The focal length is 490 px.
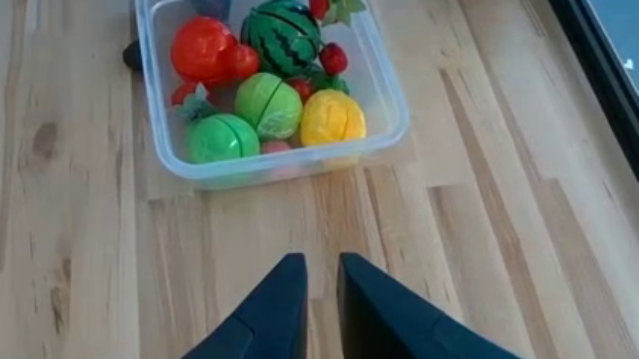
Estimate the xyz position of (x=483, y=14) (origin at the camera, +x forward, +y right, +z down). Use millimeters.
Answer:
(525, 168, -170)

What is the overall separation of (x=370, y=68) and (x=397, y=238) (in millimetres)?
136

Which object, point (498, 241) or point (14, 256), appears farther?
point (498, 241)

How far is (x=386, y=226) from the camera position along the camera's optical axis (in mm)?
394

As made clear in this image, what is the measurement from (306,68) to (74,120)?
0.197 meters

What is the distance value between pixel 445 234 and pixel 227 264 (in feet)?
0.571

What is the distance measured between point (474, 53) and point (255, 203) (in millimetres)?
272

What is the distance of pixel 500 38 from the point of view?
0.512 m

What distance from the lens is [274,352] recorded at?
62 mm

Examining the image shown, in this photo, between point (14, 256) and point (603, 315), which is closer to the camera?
point (14, 256)

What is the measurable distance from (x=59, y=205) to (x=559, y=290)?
0.390m

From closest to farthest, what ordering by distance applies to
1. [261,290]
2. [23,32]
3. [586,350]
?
[261,290]
[586,350]
[23,32]

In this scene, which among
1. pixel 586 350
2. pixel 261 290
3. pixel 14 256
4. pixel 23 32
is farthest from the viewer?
pixel 23 32

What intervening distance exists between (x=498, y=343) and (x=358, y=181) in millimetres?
160

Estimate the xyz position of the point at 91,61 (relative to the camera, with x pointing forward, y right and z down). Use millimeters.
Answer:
(421, -204, -106)

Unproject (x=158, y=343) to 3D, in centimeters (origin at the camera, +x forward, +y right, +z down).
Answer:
(32.3, -11.1, 11.2)

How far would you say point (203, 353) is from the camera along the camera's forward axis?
61 millimetres

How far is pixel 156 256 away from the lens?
0.351m

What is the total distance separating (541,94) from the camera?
0.484 metres

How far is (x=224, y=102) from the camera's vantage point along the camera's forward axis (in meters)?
0.412

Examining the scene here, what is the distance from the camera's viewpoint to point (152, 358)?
31.8 cm

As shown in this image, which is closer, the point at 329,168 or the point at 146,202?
the point at 146,202

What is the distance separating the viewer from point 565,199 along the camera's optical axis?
1.423 feet
